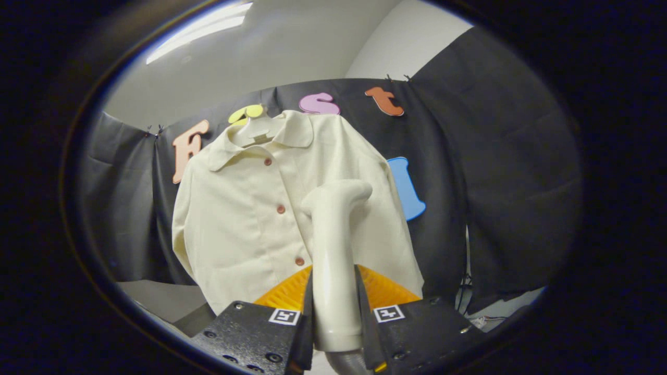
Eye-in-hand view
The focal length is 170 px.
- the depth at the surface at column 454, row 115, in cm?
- Approximately 70.7 cm.
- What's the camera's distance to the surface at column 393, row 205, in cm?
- Approximately 28.2 cm.
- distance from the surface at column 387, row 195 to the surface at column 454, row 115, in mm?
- Approximately 889 mm.
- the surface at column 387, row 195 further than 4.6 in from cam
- Yes.
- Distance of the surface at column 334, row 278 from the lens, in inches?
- Approximately 4.1 in.
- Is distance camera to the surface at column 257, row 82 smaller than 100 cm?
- No.
